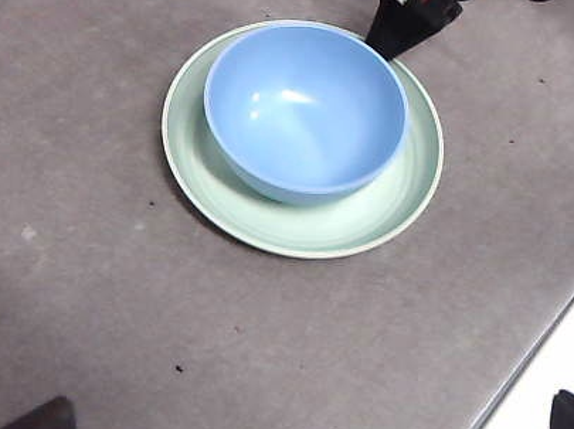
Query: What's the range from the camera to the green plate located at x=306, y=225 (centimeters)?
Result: 44.2 cm
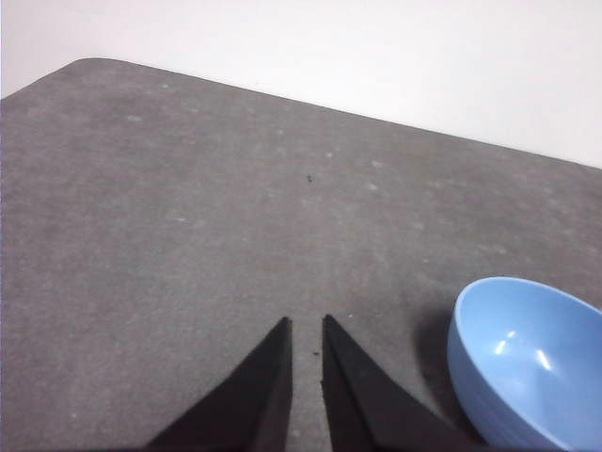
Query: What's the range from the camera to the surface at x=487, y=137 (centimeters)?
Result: 75.7 cm
